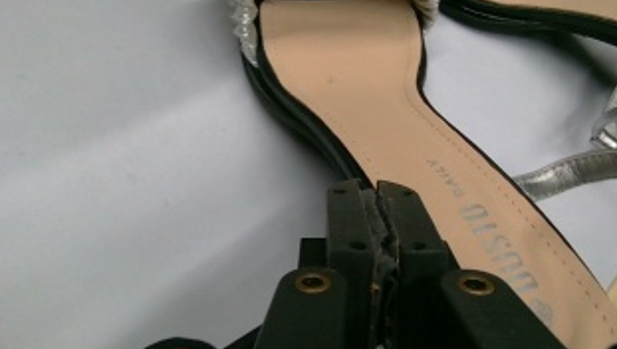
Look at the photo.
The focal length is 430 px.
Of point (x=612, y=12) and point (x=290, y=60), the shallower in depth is point (x=290, y=60).
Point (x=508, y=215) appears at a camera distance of 114 mm.
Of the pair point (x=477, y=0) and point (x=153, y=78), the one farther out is point (x=477, y=0).
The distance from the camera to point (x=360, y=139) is 149 mm.
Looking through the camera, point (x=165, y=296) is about 134 mm away.
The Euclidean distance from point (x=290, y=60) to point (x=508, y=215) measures 106 mm.
